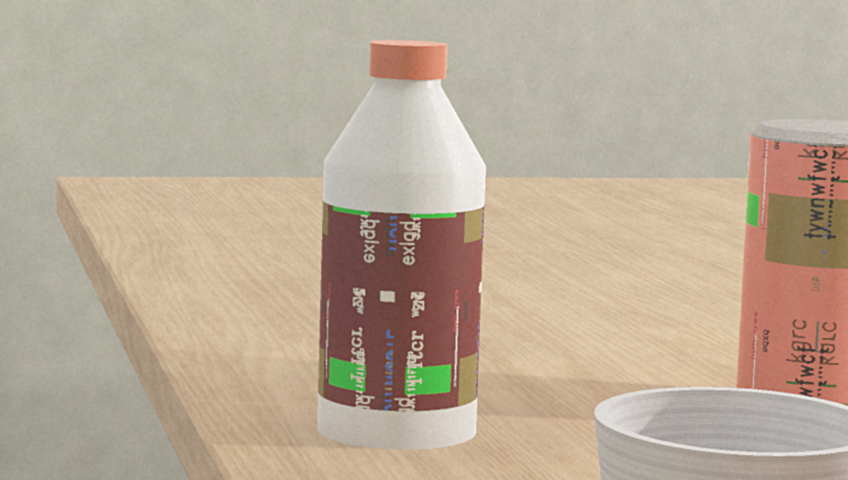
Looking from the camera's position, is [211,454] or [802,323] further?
[802,323]

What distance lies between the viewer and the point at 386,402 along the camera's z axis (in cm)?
81.6

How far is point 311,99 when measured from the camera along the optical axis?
11.960 ft

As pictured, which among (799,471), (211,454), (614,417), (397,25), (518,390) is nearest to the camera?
(799,471)

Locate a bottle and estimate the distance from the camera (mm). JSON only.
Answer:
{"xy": [401, 262], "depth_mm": 808}

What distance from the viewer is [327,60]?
365.2 cm

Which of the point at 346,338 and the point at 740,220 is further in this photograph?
the point at 740,220

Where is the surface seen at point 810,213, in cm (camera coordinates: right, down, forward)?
(15.6, -1.1, 85.9)

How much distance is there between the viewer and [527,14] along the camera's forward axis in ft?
12.73

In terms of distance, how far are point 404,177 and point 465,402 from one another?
0.09 meters

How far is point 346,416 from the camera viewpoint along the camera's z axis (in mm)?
824

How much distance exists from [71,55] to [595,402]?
257.6 centimetres

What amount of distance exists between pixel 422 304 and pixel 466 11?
3.02 m

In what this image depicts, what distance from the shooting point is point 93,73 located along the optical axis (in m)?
3.41

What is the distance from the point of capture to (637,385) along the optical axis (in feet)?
3.10

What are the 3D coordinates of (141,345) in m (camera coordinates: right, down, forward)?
(-0.138, 0.052, 1.040)

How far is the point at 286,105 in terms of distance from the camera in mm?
3619

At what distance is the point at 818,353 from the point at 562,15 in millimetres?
3097
